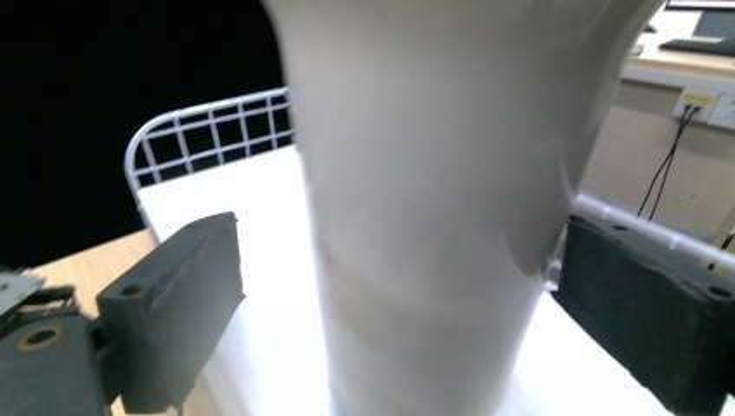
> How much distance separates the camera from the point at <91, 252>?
54.9 centimetres.
